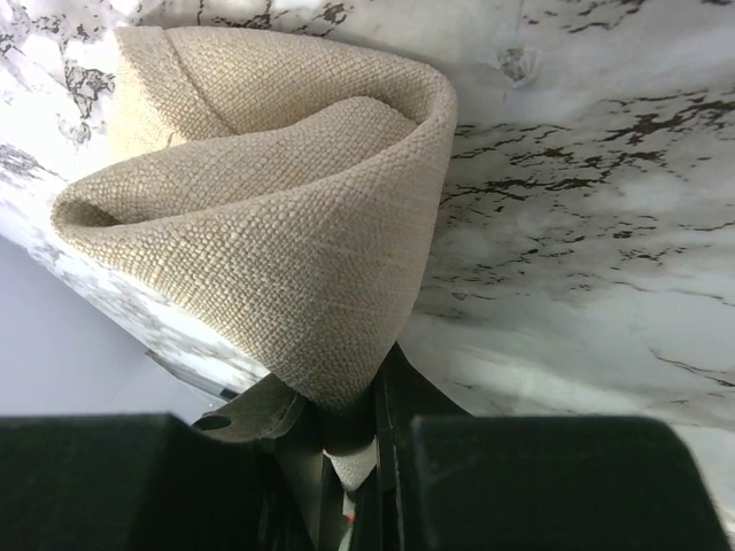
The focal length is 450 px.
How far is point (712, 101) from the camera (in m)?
0.061
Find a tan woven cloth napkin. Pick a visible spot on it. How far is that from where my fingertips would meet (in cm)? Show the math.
Where the fingertips would meet: pixel (352, 337), depth ≈ 14.9 cm
Tan woven cloth napkin: pixel (269, 198), depth ≈ 7.5 cm
Ahead = object depth - fingertip depth = 7.5 - 14.9 = -7.4 cm
Right of the fingertips ≈ -1.1 cm
Down from the fingertips ≈ -3.3 cm
Distance = √(ahead² + right² + down²) = √((-7.4)² + (-1.1)² + (-3.3)²) = 8.2 cm
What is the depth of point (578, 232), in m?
0.090
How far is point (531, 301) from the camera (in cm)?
11.4
